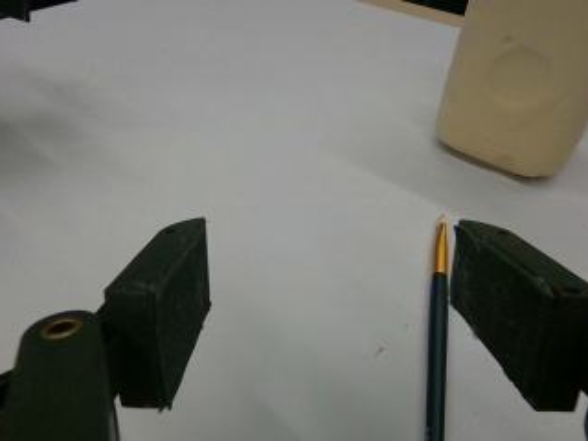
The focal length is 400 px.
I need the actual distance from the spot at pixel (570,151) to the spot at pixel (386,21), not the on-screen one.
Approximately 299 mm.

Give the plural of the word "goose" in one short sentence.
The plural of "goose" is "geese".

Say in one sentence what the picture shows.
A gripper's two dark jaws are open over a white surface, with a thin dark stick with a golden end by the right jaw and a beige object behind.

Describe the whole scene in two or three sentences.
Two dark gripper jaws reach in from the left and right over a plain white surface. A slim, dark brush-like object with a golden end lies beside the right jaw. A beige object with rounded corners stands in the upper right, partly out of the picture.

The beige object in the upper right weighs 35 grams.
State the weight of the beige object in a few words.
35 grams

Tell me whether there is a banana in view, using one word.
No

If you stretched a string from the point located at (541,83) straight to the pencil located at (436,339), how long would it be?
Approximately 144 mm.

